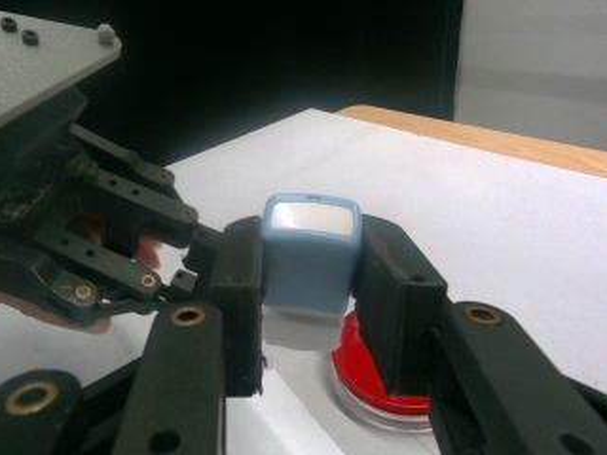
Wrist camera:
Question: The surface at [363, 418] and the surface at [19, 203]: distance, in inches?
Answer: 7 inches

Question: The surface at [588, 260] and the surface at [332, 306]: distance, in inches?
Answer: 10 inches

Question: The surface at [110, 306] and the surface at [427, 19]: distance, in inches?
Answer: 52 inches

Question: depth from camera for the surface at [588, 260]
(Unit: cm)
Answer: 29 centimeters

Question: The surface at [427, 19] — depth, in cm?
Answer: 123 centimeters

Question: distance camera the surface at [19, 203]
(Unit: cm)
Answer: 14 centimeters

